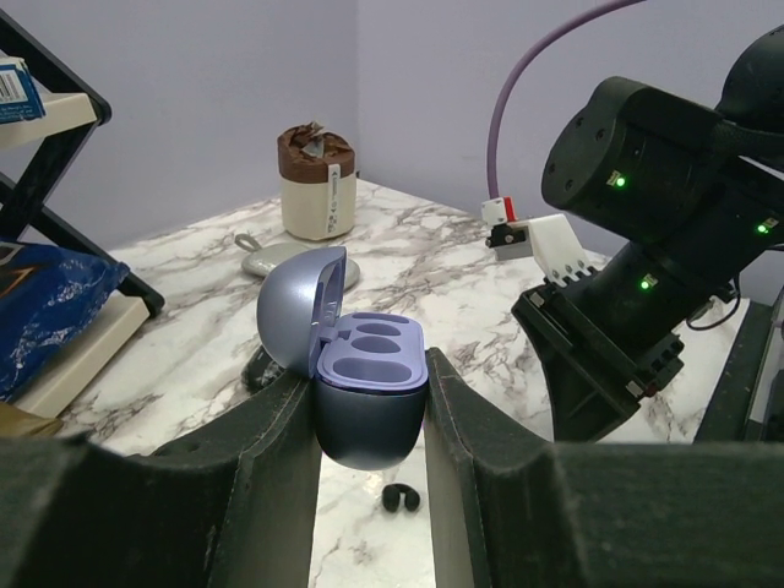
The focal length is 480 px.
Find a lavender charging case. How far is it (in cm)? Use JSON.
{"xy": [363, 358], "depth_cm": 11.8}
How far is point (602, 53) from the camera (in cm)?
62.2
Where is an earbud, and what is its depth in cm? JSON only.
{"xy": [390, 495], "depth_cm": 33.4}
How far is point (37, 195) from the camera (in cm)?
45.9
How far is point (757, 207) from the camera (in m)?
0.232
